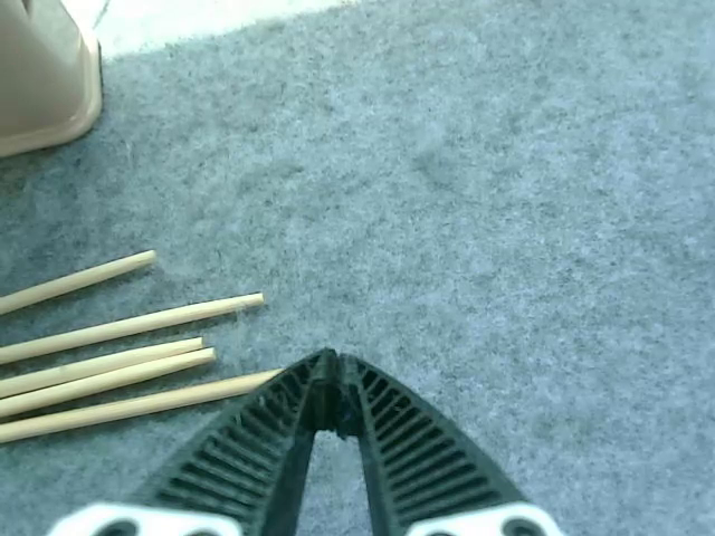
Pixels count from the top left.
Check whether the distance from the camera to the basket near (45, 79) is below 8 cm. nope
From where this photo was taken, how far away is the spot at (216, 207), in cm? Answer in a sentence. The camera sees the spot at (216, 207) at a depth of 19.5 cm.
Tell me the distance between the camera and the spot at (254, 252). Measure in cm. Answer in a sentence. The camera sees the spot at (254, 252) at a depth of 18.6 cm.
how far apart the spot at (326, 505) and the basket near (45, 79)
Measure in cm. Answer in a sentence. The distance of the spot at (326, 505) from the basket near (45, 79) is about 18.5 cm.
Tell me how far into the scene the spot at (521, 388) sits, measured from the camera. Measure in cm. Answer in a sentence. The spot at (521, 388) is at a depth of 16.2 cm.
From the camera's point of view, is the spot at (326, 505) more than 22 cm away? nope
